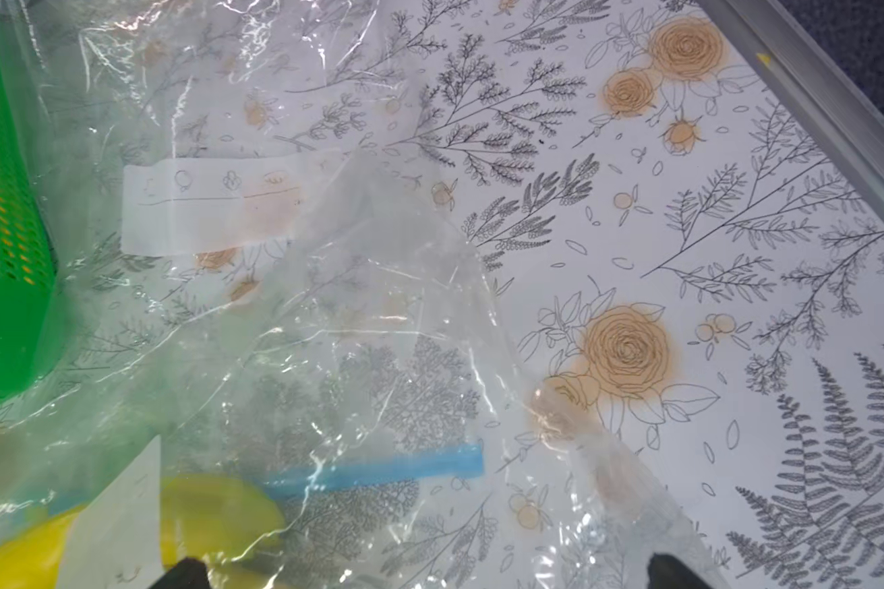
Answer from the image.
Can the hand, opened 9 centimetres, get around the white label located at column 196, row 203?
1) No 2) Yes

2

